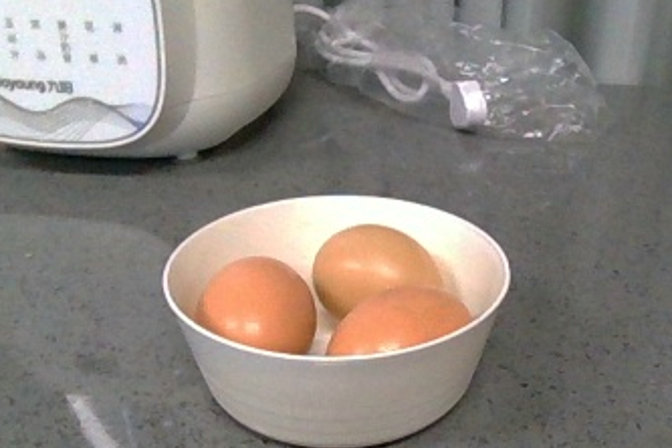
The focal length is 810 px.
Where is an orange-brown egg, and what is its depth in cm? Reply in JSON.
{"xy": [366, 261], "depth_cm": 30.1}
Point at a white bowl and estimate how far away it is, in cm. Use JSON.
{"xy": [311, 402], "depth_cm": 24.7}
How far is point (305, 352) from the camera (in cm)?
28.8
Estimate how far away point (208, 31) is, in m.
0.445
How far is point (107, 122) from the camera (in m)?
0.446
